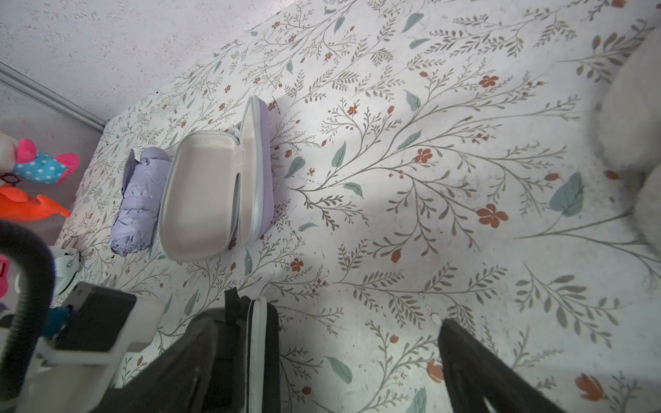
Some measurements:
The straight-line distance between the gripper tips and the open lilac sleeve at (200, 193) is 291 mm.
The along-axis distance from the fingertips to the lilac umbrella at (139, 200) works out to 259 mm.
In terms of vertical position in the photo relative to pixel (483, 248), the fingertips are further down.
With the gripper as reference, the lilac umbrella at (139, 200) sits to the left.
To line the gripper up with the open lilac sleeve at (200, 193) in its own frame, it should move 178 mm to the left and 44 mm down.
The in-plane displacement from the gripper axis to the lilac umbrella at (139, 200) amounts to 297 mm to the left and 71 mm down.
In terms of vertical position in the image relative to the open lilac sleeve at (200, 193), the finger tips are further down.
